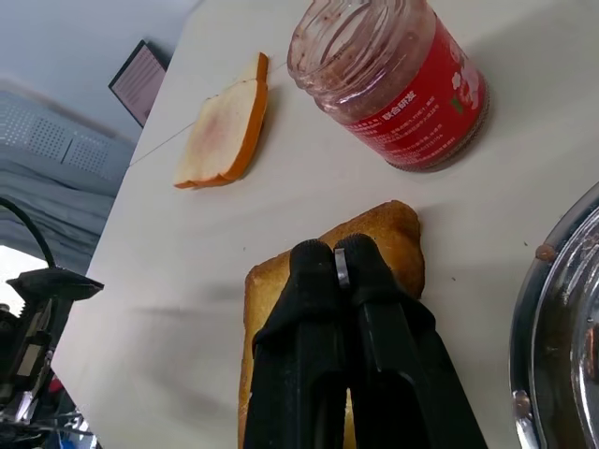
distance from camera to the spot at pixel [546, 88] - 0.154 m
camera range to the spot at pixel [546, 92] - 0.153 m
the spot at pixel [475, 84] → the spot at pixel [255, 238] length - 0.176 m
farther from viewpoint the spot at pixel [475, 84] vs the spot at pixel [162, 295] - The spot at pixel [162, 295]
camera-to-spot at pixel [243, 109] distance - 0.328 m
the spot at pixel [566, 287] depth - 0.111 m
